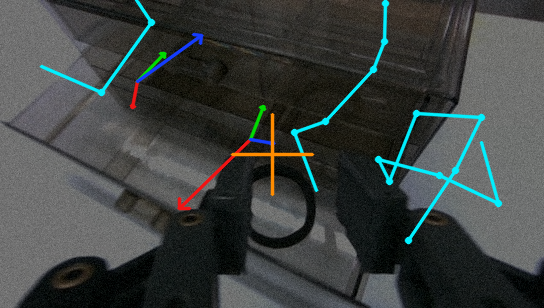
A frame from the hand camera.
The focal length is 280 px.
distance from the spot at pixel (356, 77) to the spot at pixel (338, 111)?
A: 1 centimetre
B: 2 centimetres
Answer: B: 2 centimetres
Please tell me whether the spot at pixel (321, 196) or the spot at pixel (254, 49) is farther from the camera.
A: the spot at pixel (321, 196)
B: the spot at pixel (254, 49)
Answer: A: the spot at pixel (321, 196)
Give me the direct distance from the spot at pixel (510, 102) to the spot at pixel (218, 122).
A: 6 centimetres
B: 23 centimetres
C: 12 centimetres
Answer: B: 23 centimetres
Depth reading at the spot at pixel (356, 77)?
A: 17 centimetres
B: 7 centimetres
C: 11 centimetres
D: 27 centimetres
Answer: C: 11 centimetres
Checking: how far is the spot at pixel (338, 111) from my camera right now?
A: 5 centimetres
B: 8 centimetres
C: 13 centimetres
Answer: C: 13 centimetres
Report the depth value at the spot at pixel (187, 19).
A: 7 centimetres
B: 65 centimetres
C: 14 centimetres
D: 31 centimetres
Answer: C: 14 centimetres
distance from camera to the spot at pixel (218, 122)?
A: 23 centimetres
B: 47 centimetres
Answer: A: 23 centimetres
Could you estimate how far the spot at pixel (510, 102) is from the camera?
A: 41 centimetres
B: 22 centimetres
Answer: B: 22 centimetres
